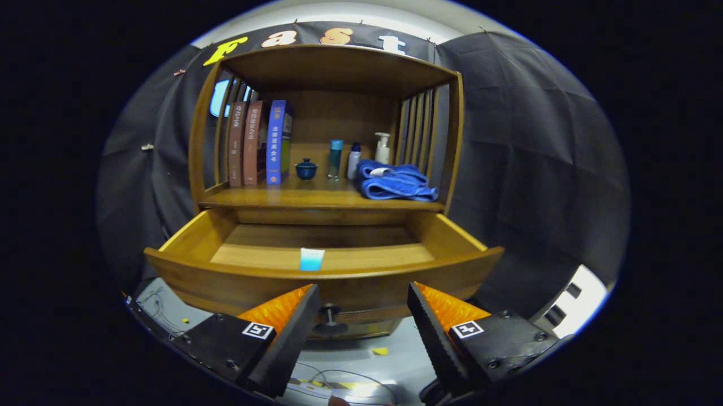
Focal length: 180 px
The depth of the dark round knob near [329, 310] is 16.7 cm.
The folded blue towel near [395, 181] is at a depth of 39.0 cm.
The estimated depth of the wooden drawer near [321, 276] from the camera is 15.4 cm.
